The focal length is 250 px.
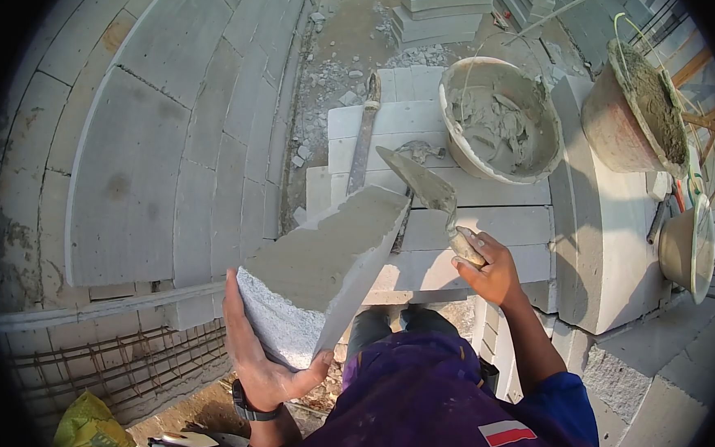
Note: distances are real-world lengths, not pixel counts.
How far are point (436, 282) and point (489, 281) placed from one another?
0.236 metres

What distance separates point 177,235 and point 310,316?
74.5 centimetres

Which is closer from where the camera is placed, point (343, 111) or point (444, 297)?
point (343, 111)

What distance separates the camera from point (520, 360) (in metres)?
0.320

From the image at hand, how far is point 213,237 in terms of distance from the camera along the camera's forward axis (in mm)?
874

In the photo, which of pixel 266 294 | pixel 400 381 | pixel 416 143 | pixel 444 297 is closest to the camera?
pixel 266 294

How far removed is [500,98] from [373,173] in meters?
0.368

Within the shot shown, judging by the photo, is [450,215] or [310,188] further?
[310,188]

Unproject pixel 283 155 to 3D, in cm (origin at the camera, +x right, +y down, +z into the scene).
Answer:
(-45.7, -41.7, 146.8)

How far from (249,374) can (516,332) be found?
39.2 cm

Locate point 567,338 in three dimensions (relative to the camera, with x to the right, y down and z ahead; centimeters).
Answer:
(52.1, 28.8, 41.1)

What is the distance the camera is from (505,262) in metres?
0.329

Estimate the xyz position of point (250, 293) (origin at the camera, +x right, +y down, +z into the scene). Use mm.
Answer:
(-103, 66, 220)

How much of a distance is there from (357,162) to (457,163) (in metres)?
0.253

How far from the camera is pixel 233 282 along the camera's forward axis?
0.725ft

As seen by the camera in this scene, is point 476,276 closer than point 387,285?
Yes

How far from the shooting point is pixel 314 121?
1.535 meters

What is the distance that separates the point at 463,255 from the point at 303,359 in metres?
0.291

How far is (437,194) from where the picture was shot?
1.303 feet

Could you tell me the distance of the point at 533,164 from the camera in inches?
16.96

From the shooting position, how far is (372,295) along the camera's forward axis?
2.620ft

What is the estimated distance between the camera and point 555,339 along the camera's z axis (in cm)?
46.6

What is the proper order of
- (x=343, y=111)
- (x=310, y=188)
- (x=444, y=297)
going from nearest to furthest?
(x=343, y=111) → (x=444, y=297) → (x=310, y=188)
